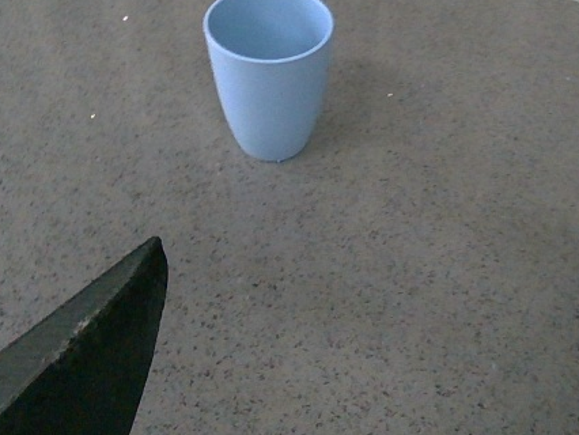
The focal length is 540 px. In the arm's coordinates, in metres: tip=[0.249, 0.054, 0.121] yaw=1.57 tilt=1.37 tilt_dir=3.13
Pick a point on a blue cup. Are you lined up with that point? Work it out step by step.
Blue cup: pixel (267, 33)
Going straight down, the gripper lands: below the picture
Offset right in the picture ≈ -0.049 m
Offset up in the picture ≈ 0.269 m
Picture right, in the arm's axes = (cos(yaw), sin(yaw)) = (cos(1.57), sin(1.57)) = (0.001, 1.000)
Picture up, in the arm's axes = (-sin(yaw), cos(yaw)) = (-1.000, 0.001)
Move = offset right × picture right + offset up × picture up = -0.049 × (0.001, 1.000) + 0.269 × (-1.000, 0.001) = (-0.269, -0.049) m
Goal = tip + move = (0.249, 0.054) + (-0.269, -0.049) = (-0.020, 0.005) m
Distance to move = √((-0.269)² + (-0.049)²) = 0.273 m
Lined up (within 0.02 m)? 0.273 ≥ 0.02, so no
